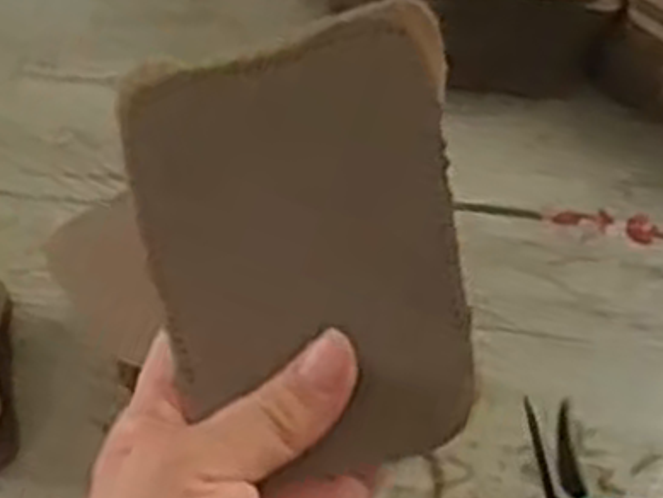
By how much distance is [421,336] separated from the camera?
354 millimetres

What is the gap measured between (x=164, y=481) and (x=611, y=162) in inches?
14.78

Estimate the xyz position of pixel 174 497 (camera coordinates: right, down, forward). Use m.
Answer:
(-0.038, 0.060, 0.324)

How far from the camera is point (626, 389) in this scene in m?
0.559

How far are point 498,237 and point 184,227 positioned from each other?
0.262 metres

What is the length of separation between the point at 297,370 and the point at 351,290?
2.5 cm

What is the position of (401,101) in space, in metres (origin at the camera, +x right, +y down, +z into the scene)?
(0.019, -0.039, 0.361)

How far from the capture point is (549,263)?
1.966ft

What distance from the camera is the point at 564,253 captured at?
60.3 cm

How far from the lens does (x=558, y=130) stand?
0.656m

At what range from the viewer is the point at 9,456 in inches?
20.68

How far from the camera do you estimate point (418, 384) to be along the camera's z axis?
35.6 cm

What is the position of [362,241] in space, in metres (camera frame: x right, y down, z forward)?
(0.008, -0.002, 0.354)

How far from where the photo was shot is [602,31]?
0.654 m

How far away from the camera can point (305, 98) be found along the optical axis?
0.359 meters
